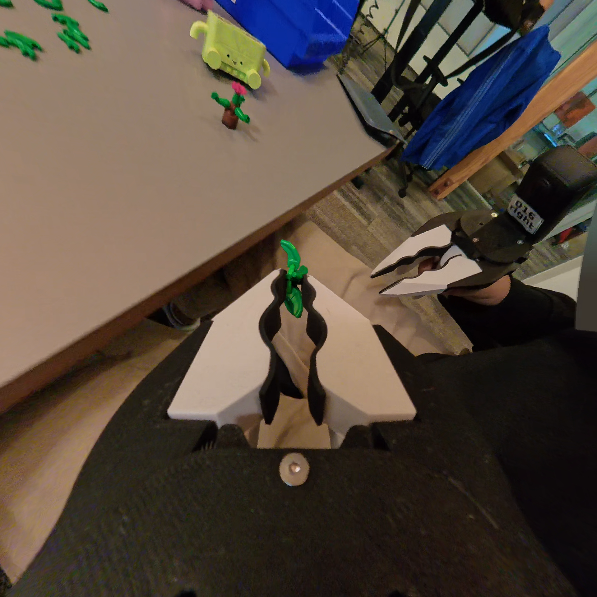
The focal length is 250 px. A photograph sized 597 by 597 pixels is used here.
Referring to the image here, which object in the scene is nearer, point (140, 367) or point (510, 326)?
point (140, 367)

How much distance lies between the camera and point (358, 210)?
168.7 centimetres

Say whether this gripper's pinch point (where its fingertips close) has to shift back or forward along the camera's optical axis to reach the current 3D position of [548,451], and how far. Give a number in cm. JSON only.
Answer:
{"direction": "forward", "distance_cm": 2.2}

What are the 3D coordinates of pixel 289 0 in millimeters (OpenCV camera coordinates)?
(-12, -420, 353)

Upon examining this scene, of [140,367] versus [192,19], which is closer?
[140,367]

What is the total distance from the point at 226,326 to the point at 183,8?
47.7 centimetres

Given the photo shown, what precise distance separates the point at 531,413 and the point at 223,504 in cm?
25.4

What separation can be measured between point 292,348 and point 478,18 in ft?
24.959

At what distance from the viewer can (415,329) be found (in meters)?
0.328

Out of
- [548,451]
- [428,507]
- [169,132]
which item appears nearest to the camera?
[428,507]

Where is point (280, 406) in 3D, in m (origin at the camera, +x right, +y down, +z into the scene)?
(-0.016, 0.098, 0.226)

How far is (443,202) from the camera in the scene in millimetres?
2655

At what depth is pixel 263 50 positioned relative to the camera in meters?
0.296

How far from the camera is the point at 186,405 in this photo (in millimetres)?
66

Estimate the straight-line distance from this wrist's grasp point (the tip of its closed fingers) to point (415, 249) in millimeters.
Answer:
181

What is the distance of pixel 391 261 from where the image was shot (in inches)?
10.81

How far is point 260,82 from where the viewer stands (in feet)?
1.005

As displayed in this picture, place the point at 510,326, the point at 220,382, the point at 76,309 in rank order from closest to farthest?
1. the point at 220,382
2. the point at 76,309
3. the point at 510,326

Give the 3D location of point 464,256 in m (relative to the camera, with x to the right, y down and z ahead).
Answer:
(0.174, -0.044, 0.263)

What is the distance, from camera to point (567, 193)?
0.198 m

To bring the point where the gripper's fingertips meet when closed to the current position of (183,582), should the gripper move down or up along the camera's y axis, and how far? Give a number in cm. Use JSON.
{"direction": "down", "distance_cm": 5.7}

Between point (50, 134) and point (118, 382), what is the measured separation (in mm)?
174

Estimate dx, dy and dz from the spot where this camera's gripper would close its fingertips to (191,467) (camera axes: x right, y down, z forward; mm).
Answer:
(-21, 48, -102)

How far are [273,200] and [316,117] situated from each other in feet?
0.777

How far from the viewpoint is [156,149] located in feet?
0.675

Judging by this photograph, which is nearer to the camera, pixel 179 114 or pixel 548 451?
pixel 548 451
